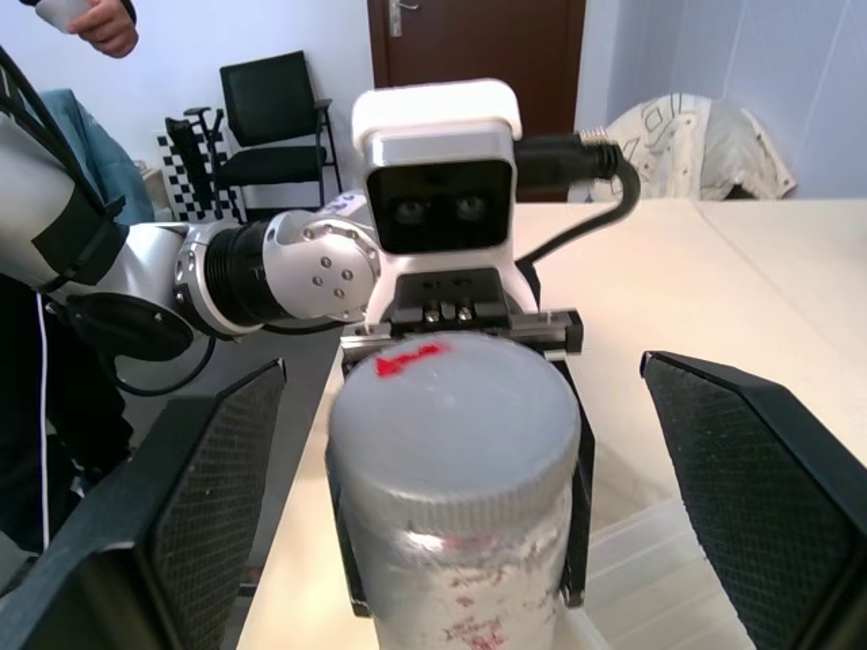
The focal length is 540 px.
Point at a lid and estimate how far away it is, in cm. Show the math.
Position in the image: (455, 427)
Opposite edges: (331, 433), (579, 433)
Span in pixels = 579 - 331 = 248 px
Physical span ≈ 4.6 cm
Depth = focal length × physical span / span in pixels = 540 × 4.6 / 248 = 10.0 cm
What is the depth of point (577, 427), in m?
0.100
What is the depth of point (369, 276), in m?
0.269
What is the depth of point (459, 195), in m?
0.155
